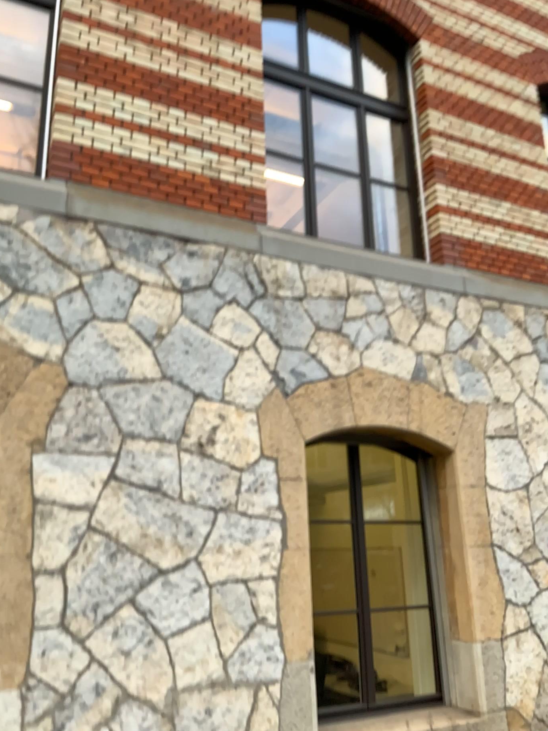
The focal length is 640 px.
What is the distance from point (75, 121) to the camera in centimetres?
442

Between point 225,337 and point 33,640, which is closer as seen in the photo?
point 33,640

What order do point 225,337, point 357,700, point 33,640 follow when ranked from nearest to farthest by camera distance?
point 33,640 → point 225,337 → point 357,700

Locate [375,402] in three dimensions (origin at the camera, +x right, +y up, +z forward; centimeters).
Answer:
(75, -28, 473)

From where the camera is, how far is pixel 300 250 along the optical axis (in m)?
4.82

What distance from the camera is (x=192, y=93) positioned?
4.84m

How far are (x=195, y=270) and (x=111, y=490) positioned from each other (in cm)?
155

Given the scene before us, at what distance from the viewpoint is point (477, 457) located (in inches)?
195

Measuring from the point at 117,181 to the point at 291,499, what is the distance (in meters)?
2.44

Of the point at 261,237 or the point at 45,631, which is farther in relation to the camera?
the point at 261,237

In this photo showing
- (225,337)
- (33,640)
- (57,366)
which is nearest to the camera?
(33,640)

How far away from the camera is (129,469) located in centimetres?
379

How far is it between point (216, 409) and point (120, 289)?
979mm

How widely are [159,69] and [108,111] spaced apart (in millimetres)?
578

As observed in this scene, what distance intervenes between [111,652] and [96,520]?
71cm

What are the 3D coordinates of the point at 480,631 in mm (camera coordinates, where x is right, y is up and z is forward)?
(1471, -1892, 4585)

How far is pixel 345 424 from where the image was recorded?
4566mm

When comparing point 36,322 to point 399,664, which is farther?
point 399,664

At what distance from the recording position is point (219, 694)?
145 inches

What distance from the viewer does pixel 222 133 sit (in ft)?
16.0

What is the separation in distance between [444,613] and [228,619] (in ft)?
6.19

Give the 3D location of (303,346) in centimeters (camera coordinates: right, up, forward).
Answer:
(21, 14, 459)

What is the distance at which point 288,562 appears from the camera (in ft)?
13.4
